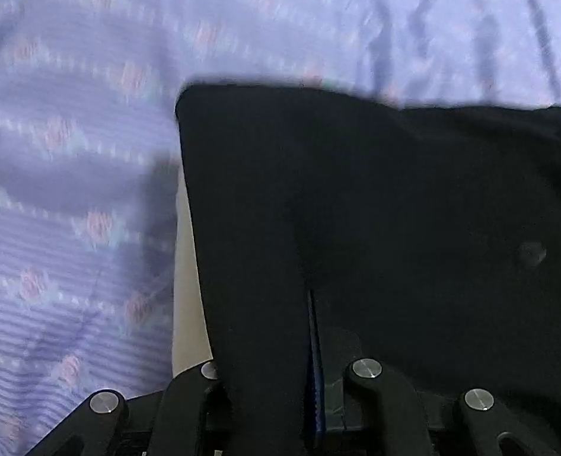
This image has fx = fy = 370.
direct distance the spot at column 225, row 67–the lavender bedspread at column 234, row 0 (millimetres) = 63
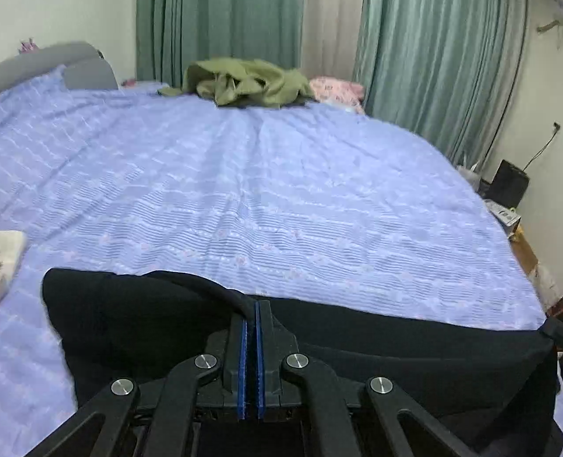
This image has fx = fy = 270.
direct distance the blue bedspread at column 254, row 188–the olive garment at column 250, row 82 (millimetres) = 701
